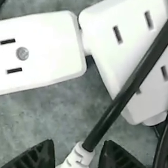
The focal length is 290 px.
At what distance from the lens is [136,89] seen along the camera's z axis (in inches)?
4.57

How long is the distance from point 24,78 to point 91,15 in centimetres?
3.7

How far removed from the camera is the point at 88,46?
4.68 inches

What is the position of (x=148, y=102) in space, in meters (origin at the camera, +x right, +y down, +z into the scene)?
(0.026, 0.008, 0.121)

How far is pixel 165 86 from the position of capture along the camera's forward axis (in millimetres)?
121

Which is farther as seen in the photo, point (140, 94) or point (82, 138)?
point (82, 138)

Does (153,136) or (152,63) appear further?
(153,136)

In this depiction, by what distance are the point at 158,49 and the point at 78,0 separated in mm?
50

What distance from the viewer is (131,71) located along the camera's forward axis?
0.385 ft

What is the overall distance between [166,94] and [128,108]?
17 millimetres

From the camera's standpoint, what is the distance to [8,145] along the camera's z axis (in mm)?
154

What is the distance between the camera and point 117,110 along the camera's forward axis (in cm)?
11.8

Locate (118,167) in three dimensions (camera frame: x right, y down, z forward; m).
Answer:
(0.013, 0.031, 0.108)

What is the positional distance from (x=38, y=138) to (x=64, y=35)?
0.197 feet

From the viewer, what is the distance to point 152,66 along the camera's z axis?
0.12 m

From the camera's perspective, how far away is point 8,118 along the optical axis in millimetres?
153

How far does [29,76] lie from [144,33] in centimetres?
4.9

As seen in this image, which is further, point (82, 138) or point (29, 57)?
point (82, 138)

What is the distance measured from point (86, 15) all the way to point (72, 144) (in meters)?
0.07

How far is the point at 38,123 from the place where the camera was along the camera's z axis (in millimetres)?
150

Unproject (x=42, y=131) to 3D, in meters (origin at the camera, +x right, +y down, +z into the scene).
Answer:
(-0.022, 0.025, 0.150)
